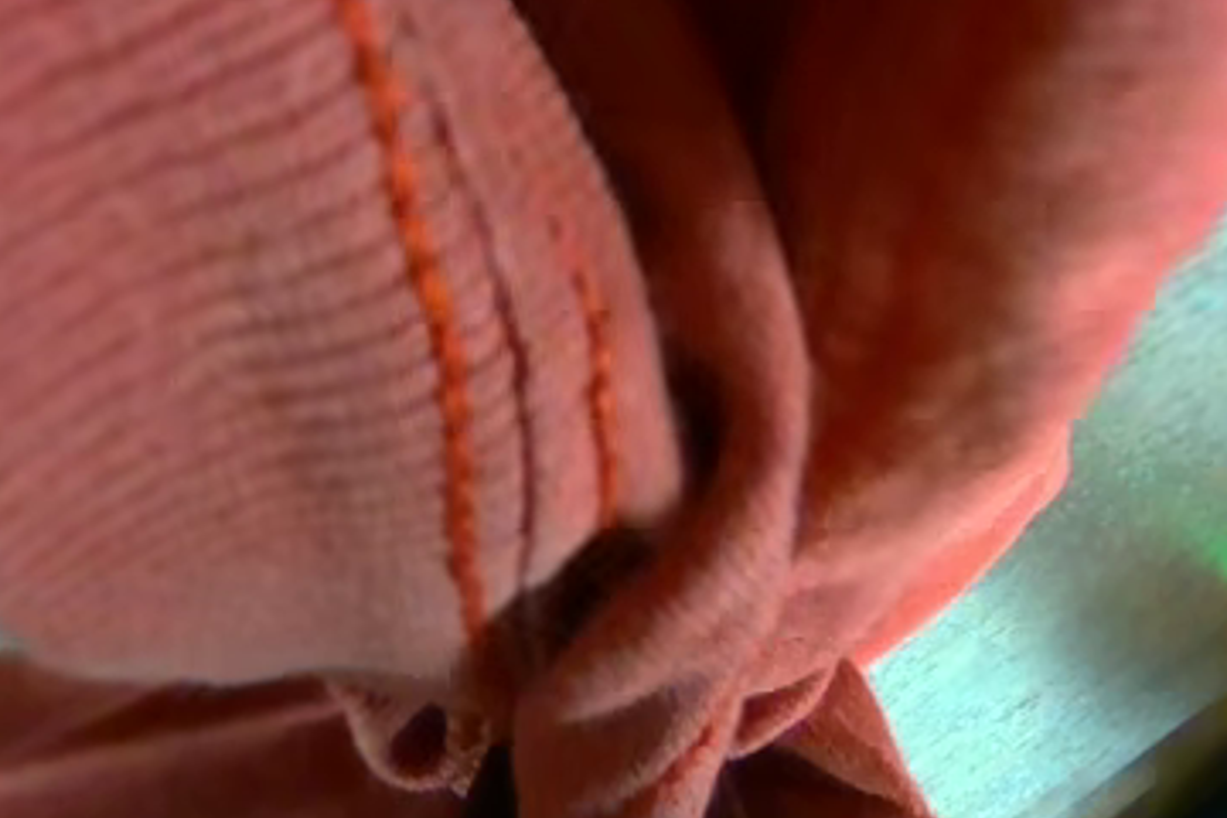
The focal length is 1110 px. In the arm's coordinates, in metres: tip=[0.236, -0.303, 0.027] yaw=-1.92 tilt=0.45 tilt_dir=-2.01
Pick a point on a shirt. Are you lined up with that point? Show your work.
Shirt: at (202, 209)
Going straight down, the gripper lands at: (449, 515)
Offset right in the image ≈ -0.025 m
Offset up in the image ≈ 0.055 m
Image right, in the arm's axes = (cos(yaw), sin(yaw)) = (cos(-1.92), sin(-1.92)) = (-0.342, -0.940)
Image up, in the arm's axes = (-sin(yaw), cos(yaw)) = (0.940, -0.342)
Move = offset right * image right + offset up * image up = -0.025 * (-0.342, -0.940) + 0.055 * (0.940, -0.342) = (0.060, 0.005) m
Target = tip + move = (0.236, -0.303) + (0.060, 0.005) = (0.296, -0.298) m
Length of the move = sqrt(0.060^2 + 0.005^2) = 0.060 m
Lined up (within 0.02 m)? 0.060 >= 0.02, so no
